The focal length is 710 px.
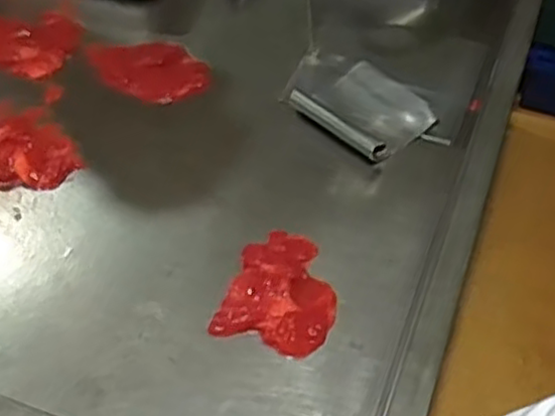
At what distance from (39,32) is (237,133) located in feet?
1.18

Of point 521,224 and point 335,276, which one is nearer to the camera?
point 335,276

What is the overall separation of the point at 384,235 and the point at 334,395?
0.751 feet

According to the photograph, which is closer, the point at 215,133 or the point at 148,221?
the point at 148,221

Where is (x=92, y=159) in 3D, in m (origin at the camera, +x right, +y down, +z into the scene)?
(-0.240, -0.060, 0.930)

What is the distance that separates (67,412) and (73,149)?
37.7cm

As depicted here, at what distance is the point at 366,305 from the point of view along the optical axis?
76.0 cm

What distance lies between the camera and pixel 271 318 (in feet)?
2.34

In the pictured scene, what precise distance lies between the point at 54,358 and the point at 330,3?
29.21 inches

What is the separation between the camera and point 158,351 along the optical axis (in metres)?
0.70

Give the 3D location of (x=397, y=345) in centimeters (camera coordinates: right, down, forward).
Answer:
(12.5, 14.5, 72.2)

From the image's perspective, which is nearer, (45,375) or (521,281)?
(45,375)

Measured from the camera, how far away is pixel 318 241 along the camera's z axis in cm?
80.8

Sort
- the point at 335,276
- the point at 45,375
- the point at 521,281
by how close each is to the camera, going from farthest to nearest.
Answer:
the point at 521,281 → the point at 335,276 → the point at 45,375

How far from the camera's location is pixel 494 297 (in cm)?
176.0

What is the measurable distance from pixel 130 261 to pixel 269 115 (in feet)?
0.97

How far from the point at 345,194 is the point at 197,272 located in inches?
8.59

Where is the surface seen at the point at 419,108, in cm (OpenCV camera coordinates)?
(19.2, -13.1, 98.0)

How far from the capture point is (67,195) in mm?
859

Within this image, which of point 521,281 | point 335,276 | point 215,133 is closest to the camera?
point 335,276

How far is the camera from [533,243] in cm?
185.2

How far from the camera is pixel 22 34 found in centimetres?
105.3

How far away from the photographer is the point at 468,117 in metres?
0.98
